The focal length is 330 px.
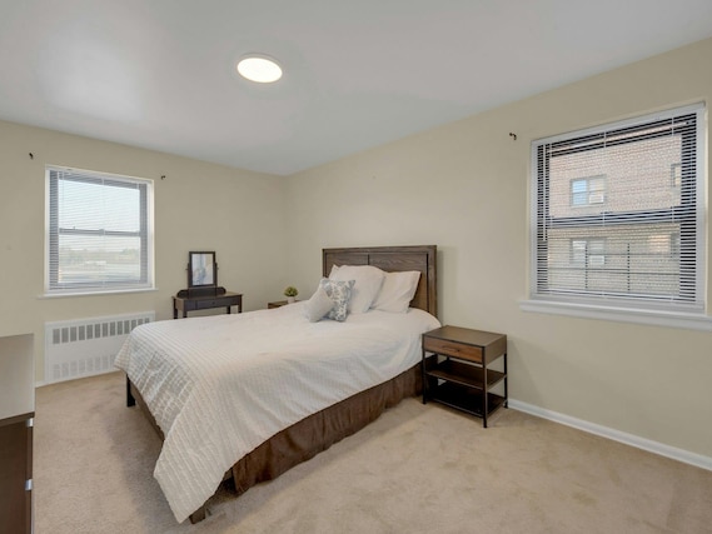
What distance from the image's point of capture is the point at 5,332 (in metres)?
2.81

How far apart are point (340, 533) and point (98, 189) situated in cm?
390

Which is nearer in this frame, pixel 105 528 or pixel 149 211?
pixel 105 528

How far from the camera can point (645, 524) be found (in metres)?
1.58

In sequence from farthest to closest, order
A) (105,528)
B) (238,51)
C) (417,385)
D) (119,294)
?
(119,294), (417,385), (238,51), (105,528)

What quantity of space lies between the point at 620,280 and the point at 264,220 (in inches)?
160

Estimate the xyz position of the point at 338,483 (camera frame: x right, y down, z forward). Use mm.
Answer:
(-101, 1178, 1783)

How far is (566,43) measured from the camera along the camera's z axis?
197cm

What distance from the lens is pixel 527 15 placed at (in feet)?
5.68

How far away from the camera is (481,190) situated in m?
2.87

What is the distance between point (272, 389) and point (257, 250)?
3.19 meters

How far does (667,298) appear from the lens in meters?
2.18

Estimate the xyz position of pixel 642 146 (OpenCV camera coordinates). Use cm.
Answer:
(187, -79, 226)

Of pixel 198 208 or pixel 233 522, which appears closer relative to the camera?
pixel 233 522

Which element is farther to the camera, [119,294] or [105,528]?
[119,294]

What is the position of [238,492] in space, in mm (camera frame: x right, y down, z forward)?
(-609, 1157, 1656)

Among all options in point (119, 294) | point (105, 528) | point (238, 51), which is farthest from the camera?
point (119, 294)

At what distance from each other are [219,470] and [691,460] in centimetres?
267

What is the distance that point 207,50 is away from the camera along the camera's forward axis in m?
1.90

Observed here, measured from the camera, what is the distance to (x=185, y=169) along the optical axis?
3.92 meters

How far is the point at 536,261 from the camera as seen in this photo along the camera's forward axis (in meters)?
2.67

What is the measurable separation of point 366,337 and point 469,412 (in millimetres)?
962

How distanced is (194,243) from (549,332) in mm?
3867
